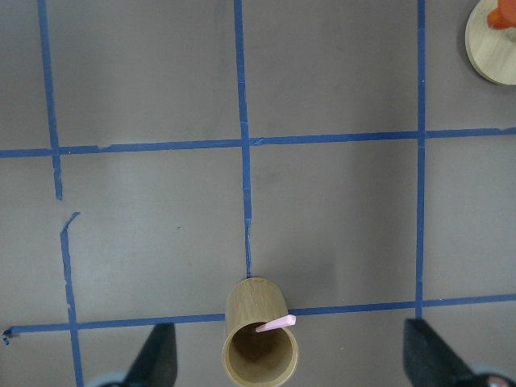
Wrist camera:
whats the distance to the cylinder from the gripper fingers Around 31.5 cm.
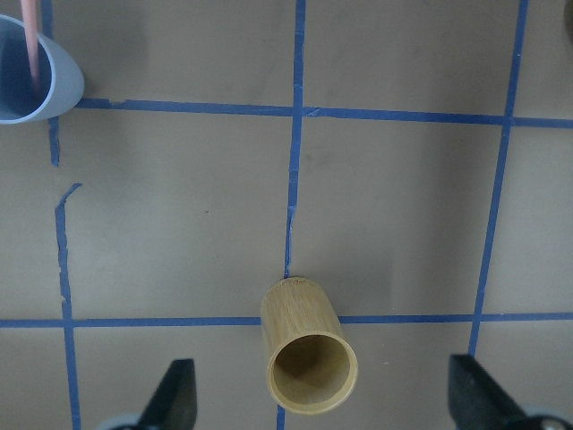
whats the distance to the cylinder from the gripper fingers Around 28.5 cm.
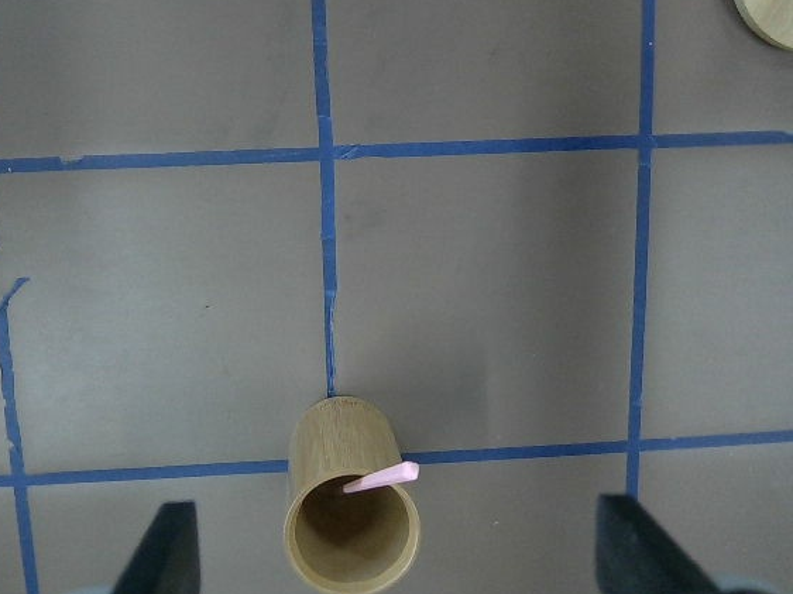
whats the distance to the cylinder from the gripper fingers Around 29.6 cm.
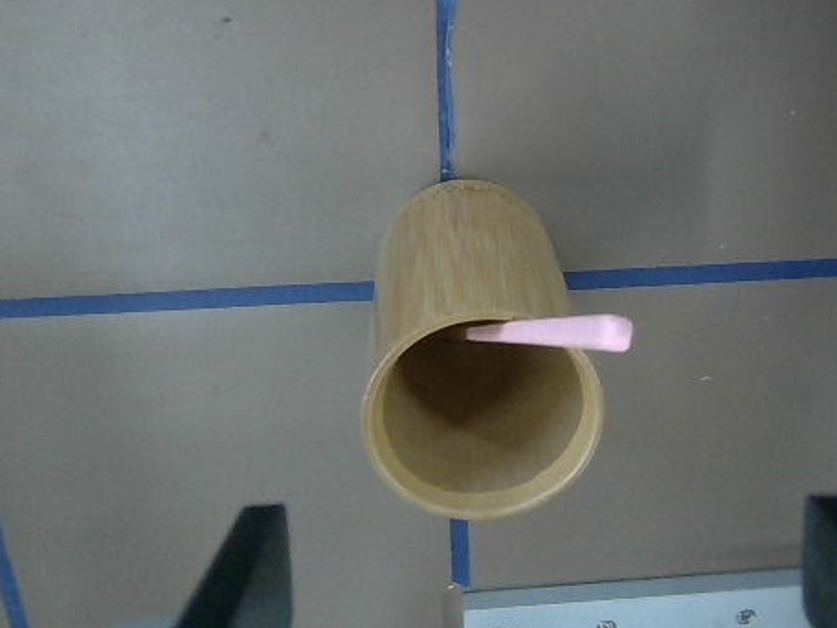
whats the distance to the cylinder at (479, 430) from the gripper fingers Around 17.2 cm.
